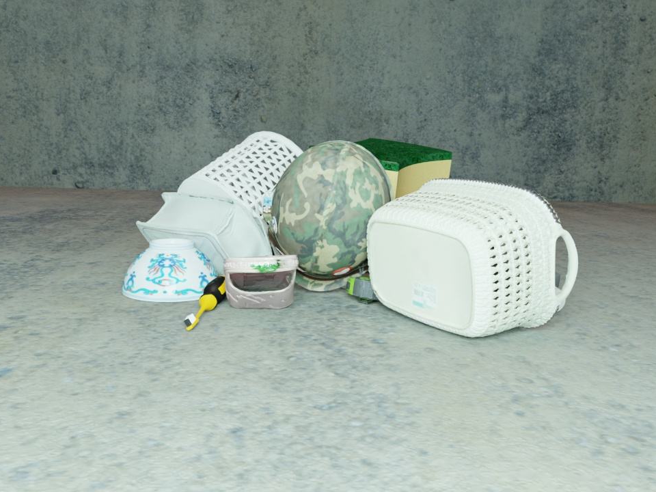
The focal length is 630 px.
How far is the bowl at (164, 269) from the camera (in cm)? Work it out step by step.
Edge pixels: (125, 274), (217, 275)
True span across the view ≈ 13.7 cm
Span in the image = √((217 − 125)² + (275 − 274)²) = 92 px
Distance = focal length × true span ÷ span in the image = 630 × 13.7 ÷ 92 = 93.8 cm
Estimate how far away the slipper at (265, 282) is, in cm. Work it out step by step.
Edge pixels: (224, 282), (294, 282)
True span across the view ≈ 9.6 cm
Span in the image = 294 − 224 = 70 px
Distance = focal length × true span ÷ span in the image = 630 × 9.6 ÷ 70 = 86.4 cm
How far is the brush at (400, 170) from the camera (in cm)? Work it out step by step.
Edge pixels: (356, 142), (452, 156)
True span across the view ≈ 18.9 cm
Span in the image = √((452 − 356)² + (156 − 142)²) = 97 px
Distance = focal length × true span ÷ span in the image = 630 × 18.9 ÷ 97 = 122.8 cm
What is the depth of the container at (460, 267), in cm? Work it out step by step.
Edge pixels: (367, 257), (578, 257)
True span across the view ≈ 26.8 cm
Span in the image = 578 − 367 = 211 px
Distance = focal length × true span ÷ span in the image = 630 × 26.8 ÷ 211 = 80.0 cm
